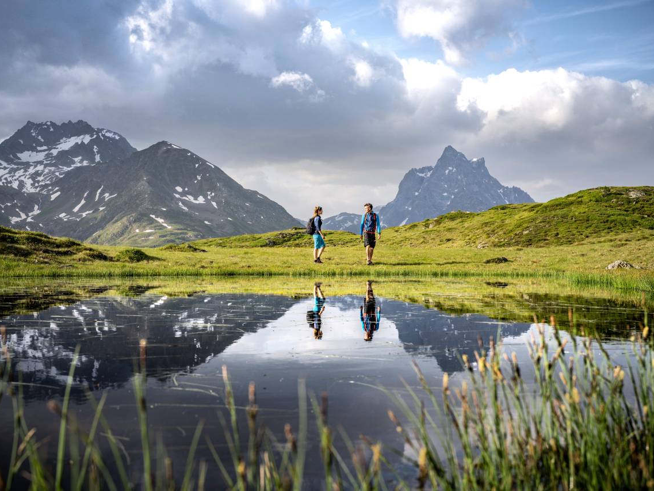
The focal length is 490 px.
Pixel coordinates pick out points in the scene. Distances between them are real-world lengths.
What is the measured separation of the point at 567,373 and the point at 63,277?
103 feet

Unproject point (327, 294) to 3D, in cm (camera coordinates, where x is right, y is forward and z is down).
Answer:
(2, 2033, 205)

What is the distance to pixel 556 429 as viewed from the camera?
3.90m

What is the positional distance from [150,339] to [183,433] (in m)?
5.33

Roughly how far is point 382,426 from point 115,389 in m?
3.42

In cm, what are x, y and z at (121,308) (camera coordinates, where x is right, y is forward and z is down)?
(-612, 1439, 187)

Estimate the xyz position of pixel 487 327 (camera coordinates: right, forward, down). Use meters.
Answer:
(3.68, 11.20, 1.88)

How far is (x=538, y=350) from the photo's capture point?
3979 millimetres

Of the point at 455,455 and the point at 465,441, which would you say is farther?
the point at 455,455

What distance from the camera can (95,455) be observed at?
2.93m

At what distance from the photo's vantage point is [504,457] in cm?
337

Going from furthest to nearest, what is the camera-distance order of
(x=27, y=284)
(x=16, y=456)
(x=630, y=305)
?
(x=27, y=284)
(x=630, y=305)
(x=16, y=456)

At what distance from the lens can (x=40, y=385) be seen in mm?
6184

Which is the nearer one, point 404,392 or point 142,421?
point 142,421

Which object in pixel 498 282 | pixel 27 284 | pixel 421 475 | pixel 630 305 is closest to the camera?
pixel 421 475

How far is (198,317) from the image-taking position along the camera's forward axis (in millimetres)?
12731

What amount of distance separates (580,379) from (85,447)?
5.94 meters

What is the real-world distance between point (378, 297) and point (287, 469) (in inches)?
598

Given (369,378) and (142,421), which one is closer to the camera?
(142,421)

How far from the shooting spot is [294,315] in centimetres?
1357

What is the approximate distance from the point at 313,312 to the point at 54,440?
9992 millimetres

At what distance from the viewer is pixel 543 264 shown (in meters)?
41.9

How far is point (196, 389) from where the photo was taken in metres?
6.09
